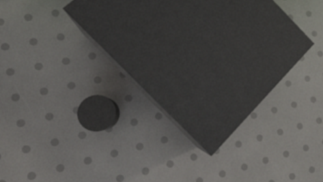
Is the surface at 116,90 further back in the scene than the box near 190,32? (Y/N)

Y

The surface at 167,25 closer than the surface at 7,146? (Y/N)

Y

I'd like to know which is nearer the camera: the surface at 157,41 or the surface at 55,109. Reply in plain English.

The surface at 157,41 sits closer.

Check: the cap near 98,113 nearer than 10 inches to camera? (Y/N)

Y

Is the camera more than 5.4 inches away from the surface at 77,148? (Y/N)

Y

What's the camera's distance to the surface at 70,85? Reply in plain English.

Maybe 7.5 inches.

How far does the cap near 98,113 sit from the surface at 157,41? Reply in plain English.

Roughly 2.2 inches.

